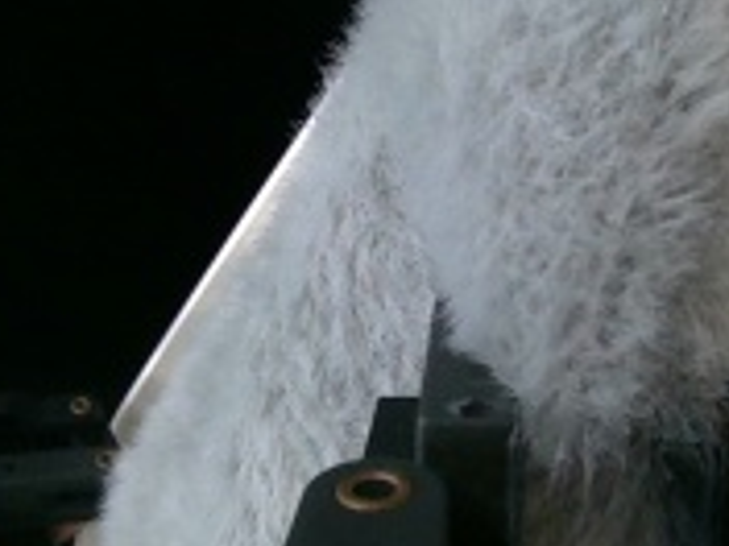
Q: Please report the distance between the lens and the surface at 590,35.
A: 81 mm.
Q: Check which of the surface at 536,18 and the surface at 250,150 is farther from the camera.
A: The surface at 250,150.
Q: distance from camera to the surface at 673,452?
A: 78 mm.
